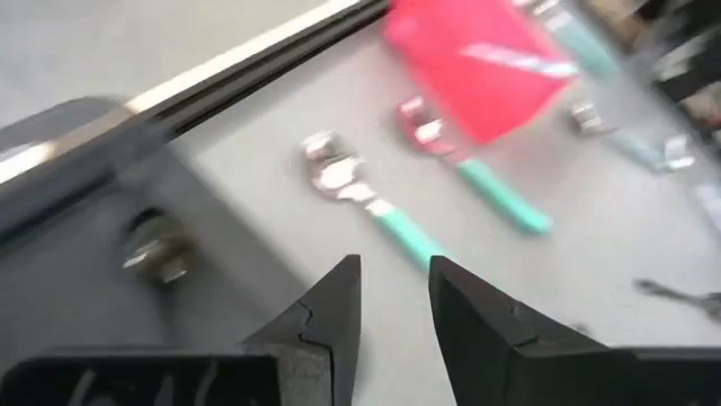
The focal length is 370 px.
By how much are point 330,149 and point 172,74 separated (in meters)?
0.13

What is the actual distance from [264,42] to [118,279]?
8.38 inches

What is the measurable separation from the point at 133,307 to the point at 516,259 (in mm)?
315

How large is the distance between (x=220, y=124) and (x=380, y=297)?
0.18 metres

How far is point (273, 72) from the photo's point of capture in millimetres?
308

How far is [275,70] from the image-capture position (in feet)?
1.01

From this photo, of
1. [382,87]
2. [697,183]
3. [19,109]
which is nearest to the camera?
[19,109]

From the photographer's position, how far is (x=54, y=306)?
0.663 ft

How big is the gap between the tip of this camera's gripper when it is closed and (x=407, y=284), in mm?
190

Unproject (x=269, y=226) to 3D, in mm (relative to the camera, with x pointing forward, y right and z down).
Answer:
(264, -68, 14)

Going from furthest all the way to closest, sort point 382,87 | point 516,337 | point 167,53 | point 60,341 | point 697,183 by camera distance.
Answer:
1. point 697,183
2. point 382,87
3. point 167,53
4. point 60,341
5. point 516,337

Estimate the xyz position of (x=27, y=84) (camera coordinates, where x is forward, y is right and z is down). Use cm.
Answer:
(23.6, -22.0, -8.0)

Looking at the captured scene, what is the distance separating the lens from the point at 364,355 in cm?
25.8

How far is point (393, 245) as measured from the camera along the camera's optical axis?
300 millimetres

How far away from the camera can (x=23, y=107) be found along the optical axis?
0.23m

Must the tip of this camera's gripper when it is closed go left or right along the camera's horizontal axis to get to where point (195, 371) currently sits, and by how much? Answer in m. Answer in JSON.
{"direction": "left", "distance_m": 0.026}

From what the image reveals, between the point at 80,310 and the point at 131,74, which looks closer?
the point at 80,310

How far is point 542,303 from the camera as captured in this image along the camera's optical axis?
34.3 cm

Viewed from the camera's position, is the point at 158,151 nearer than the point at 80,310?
No

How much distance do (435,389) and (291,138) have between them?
0.736 ft

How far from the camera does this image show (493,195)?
1.187ft

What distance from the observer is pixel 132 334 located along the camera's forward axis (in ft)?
0.69

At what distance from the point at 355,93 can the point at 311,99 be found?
0.05 m

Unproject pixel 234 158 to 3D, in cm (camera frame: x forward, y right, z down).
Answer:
(27.2, -9.6, -3.6)

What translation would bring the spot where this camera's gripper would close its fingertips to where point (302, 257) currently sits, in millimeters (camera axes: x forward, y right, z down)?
(156, -55, 18)

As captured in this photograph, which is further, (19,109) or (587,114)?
(587,114)

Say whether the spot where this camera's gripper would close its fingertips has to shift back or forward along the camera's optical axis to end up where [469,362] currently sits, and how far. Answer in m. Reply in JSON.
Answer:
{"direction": "back", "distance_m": 0.033}
